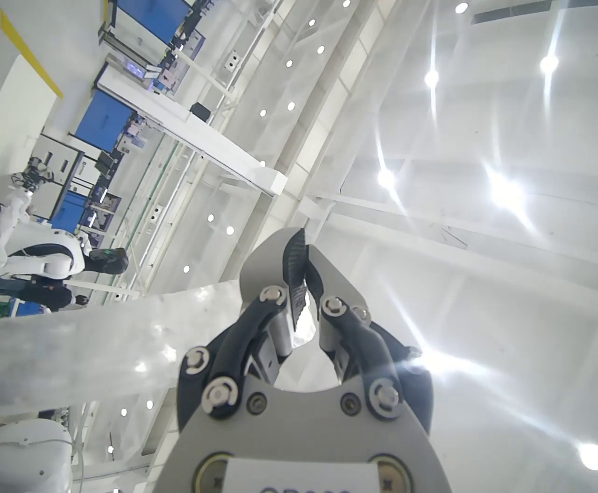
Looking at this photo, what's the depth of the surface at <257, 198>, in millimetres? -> 8398 millimetres
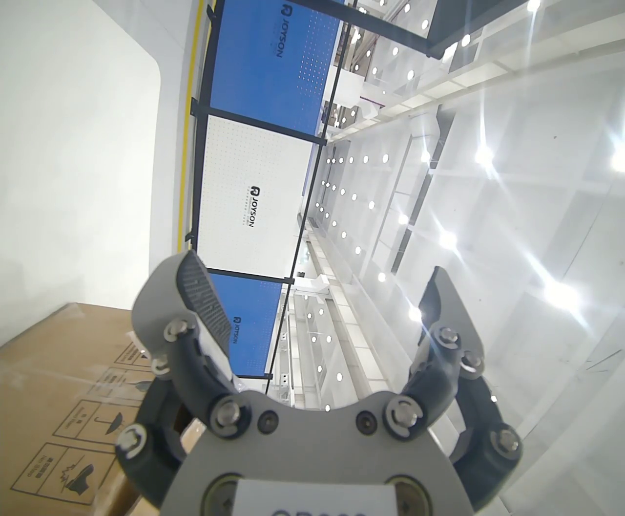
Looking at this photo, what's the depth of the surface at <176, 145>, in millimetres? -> 1632 millimetres
